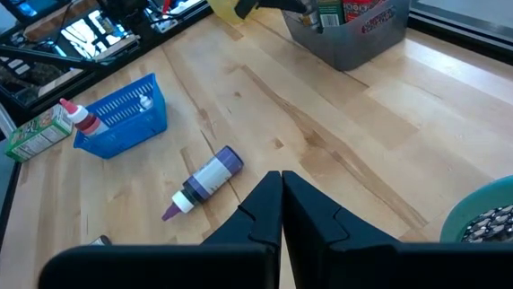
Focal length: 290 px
How far is the purple-capped bottle at pixel (x=225, y=164) from the grey bin at pixel (x=346, y=47)?
Approximately 9.1 in
What's the end-to-end length of the purple-capped bottle at pixel (x=225, y=164)?
Approximately 4.7 in
How much distance separates the camera from the grey bin at pixel (x=346, y=47)?
Approximately 15.8 in
How far should the jaws open to grab the purple-capped bottle at pixel (x=225, y=164)?
Approximately 1.4 in
